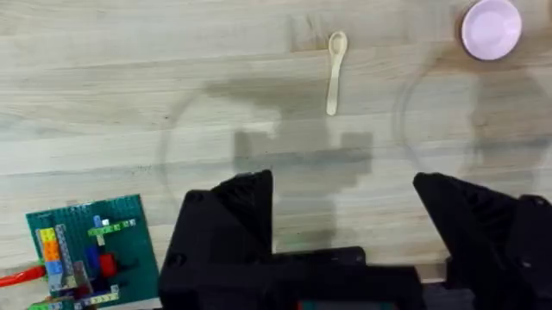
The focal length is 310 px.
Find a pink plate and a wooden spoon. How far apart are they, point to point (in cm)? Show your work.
Pink plate: pixel (492, 29), depth ≈ 42.1 cm
Wooden spoon: pixel (335, 72), depth ≈ 42.8 cm
Offset in the image plane ≈ 21.7 cm
Depth offset = 42.8 − 42.1 = 0.7 cm
Distance = √(offset in the image plane² + depth offset²) = √(21.7² + 0.7²) = 21.7 cm
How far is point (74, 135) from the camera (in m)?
0.431
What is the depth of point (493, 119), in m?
0.446
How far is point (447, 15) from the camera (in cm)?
42.2
